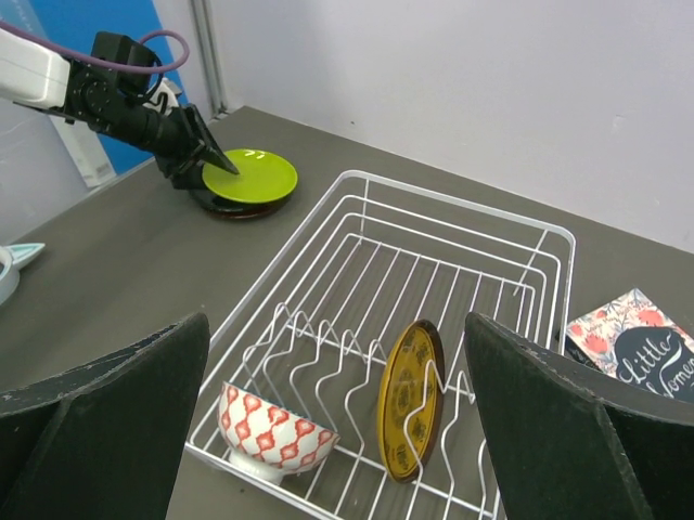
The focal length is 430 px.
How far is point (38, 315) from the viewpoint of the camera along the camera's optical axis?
1.773 ft

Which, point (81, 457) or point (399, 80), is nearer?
point (81, 457)

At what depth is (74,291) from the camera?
0.570 metres

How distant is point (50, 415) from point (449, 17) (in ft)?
2.366

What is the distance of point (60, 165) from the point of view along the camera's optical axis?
72.6 centimetres

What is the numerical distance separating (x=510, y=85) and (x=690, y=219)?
34.3 cm

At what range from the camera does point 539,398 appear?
93mm

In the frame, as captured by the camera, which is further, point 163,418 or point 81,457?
point 163,418

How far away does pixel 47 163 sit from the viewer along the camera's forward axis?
707 millimetres

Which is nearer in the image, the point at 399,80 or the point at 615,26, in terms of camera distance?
the point at 615,26

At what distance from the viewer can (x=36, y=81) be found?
413 mm

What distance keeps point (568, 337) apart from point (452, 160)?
392 mm

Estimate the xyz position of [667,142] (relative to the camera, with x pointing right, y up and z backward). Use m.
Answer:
(0.454, 0.172, -0.595)

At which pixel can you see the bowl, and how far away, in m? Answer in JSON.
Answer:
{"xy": [277, 431], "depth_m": 0.329}

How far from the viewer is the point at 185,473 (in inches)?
16.42

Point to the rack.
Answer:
(466, 206)

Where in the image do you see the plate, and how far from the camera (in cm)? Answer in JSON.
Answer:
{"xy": [410, 399], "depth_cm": 39.8}

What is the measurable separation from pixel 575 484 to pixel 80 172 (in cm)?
86.8

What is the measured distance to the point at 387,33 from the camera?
0.697 metres

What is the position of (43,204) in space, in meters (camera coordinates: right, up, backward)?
(-0.526, 0.103, -0.729)
